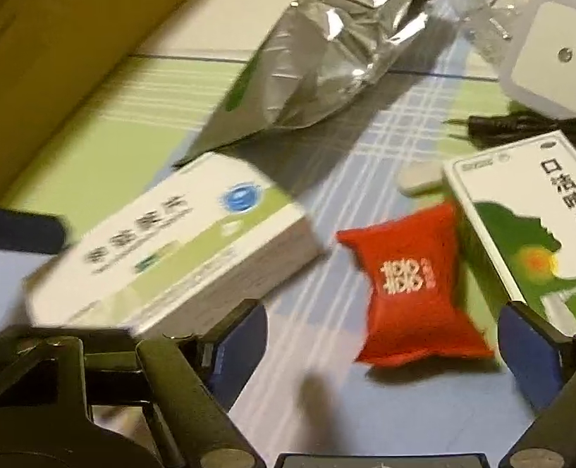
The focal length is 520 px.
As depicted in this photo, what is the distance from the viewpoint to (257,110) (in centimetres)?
24.2

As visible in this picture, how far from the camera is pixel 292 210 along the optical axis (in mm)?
209

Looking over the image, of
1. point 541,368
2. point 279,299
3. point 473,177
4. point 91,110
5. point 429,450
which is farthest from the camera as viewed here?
point 91,110

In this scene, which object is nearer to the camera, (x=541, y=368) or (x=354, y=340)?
(x=541, y=368)

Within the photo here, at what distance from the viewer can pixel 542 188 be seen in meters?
0.18

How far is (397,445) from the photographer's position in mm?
166

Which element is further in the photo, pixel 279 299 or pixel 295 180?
pixel 295 180

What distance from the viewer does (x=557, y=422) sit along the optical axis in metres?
0.06

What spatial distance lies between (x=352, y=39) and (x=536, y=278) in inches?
7.10

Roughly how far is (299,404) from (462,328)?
6.5 centimetres

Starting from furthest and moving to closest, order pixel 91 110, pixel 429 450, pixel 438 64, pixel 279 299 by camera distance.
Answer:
1. pixel 91 110
2. pixel 438 64
3. pixel 279 299
4. pixel 429 450

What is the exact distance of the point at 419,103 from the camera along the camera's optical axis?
27.6cm

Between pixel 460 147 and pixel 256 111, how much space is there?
101mm

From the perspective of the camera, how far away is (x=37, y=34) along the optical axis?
30.5cm

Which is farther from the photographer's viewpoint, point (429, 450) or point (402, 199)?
point (402, 199)

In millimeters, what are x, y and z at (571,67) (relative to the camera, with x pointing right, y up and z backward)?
(135, 80, -218)

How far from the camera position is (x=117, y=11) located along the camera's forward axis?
1.197 feet

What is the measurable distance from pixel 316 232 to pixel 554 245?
4.16 inches

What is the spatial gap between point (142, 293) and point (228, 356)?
10.1cm

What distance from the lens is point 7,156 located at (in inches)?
12.25

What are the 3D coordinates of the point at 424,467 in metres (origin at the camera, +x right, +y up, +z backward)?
(0.015, -0.029, -0.058)

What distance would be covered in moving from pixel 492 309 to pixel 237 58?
24.9cm

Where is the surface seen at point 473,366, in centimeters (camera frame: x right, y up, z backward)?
(6.5, -4.9, -17.7)
